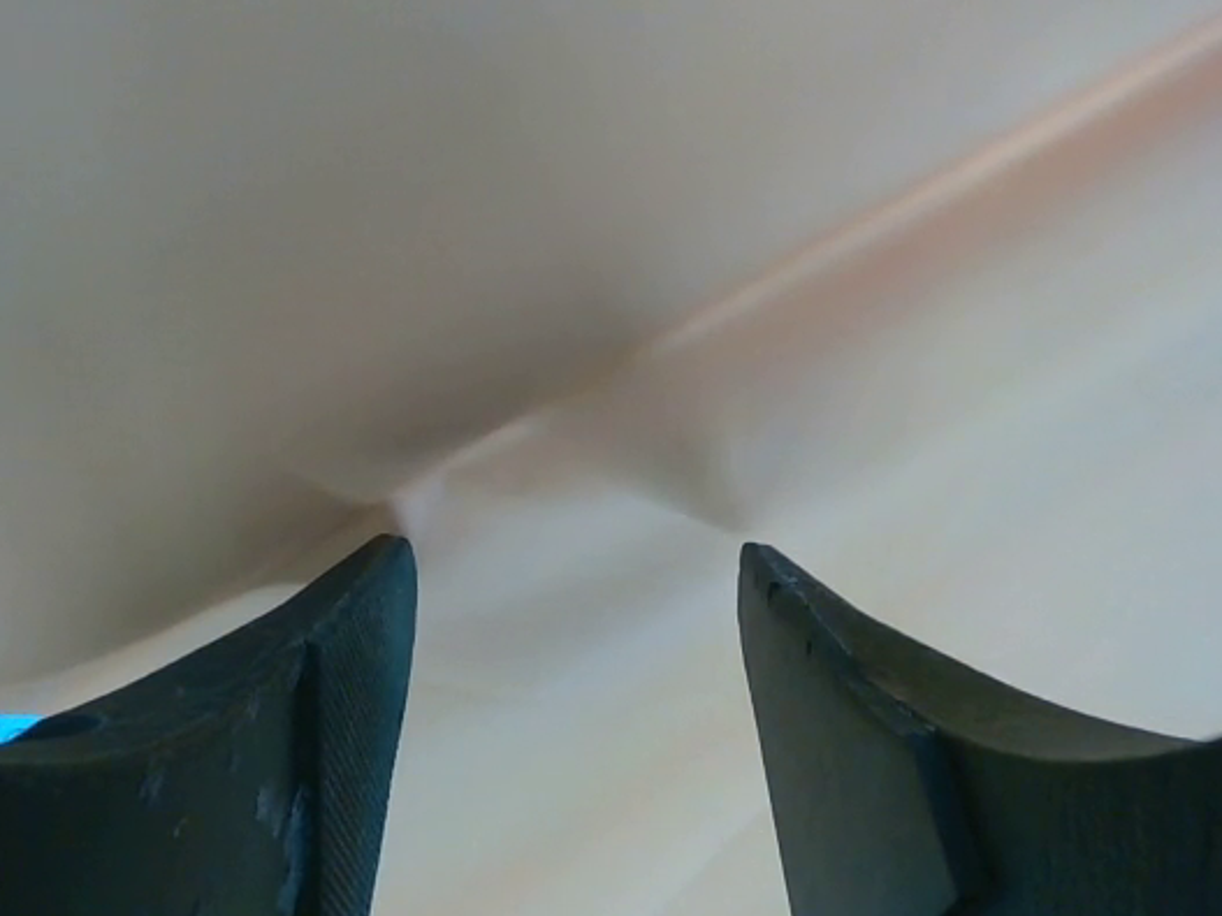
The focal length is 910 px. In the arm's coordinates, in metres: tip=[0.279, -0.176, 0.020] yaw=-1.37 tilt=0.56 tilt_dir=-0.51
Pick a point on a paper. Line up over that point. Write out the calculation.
Paper: at (529, 184)
Going straight down, the gripper lands at: (543, 514)
Error right in the image ≈ -0.002 m
Error up in the image ≈ 0.059 m
Image right, in the arm's axes = (cos(yaw), sin(yaw)) = (cos(-1.37), sin(-1.37)) = (0.199, -0.980)
Image up, in the arm's axes = (-sin(yaw), cos(yaw)) = (0.980, 0.199)
Move = error right * image right + error up * image up = -0.002 * (0.199, -0.980) + 0.059 * (0.980, 0.199) = (0.057, 0.014) m
Target = tip + move = (0.279, -0.176) + (0.057, 0.014) = (0.336, -0.162) m
Distance to move = sqrt(0.057^2 + 0.014^2) = 0.059 m
Lined up to begin with (within 0.02 m)? 0.059 >= 0.02, so no
